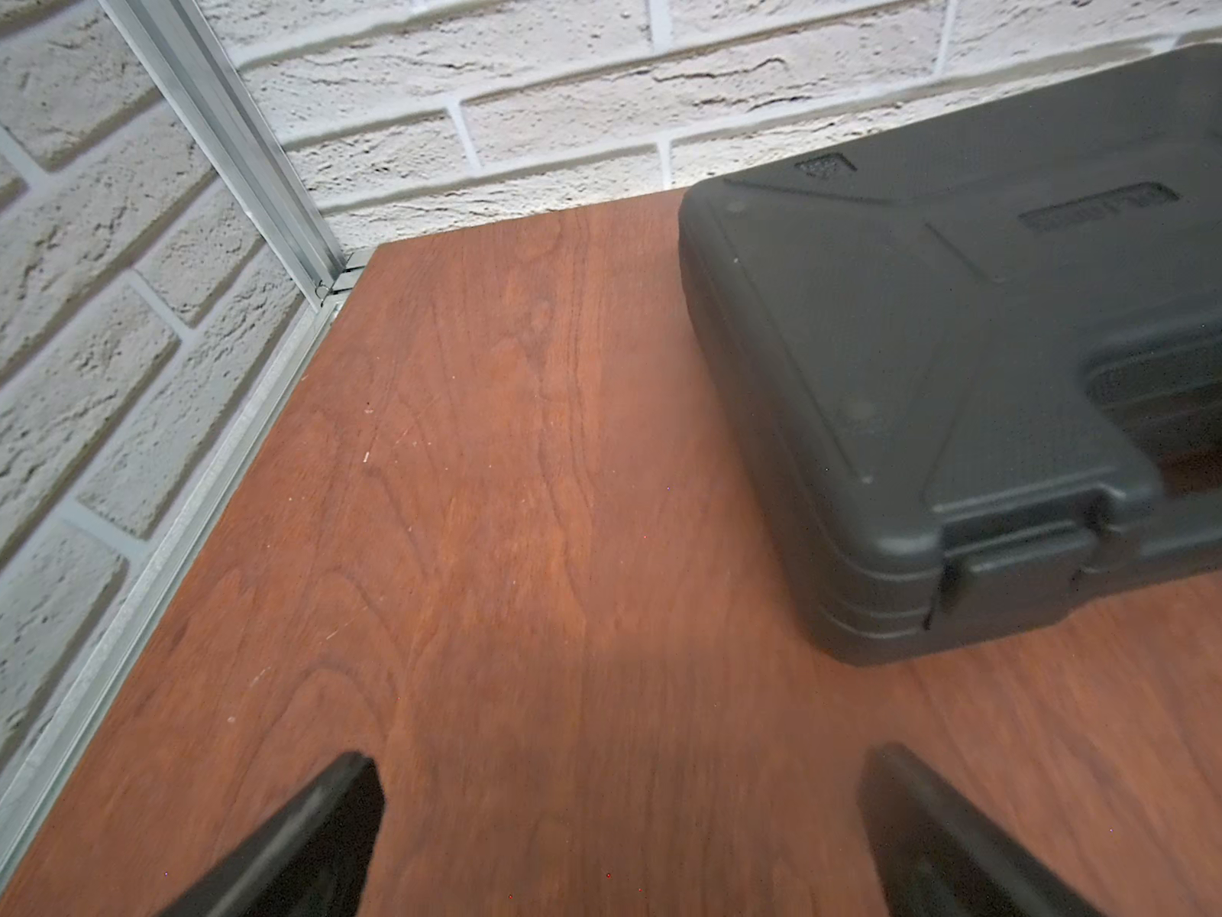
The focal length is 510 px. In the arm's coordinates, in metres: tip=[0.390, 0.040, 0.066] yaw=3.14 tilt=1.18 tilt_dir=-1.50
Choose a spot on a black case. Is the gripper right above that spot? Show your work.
Black case: pixel (1032, 294)
Where the gripper would land: (664, 818)
Offset right in the picture ~ 0.117 m
Offset up in the picture ~ 0.105 m
Picture right, in the arm's axes = (cos(yaw), sin(yaw)) = (cos(3.14), sin(3.14)) = (-1.000, 0.002)
Picture up, in the arm's axes = (-sin(yaw), cos(yaw)) = (-0.002, -1.000)
Move = offset right * picture right + offset up * picture up = 0.117 * (-1.000, 0.002) + 0.105 * (-0.002, -1.000) = (-0.117, -0.105) m
New position = tip + move = (0.390, 0.040) + (-0.117, -0.105) = (0.273, -0.065) m
Length of the move = sqrt((-0.117)**2 + (-0.105)**2) = 0.157 m
Lined up (within 0.02 m)? 0.157 >= 0.02, so no
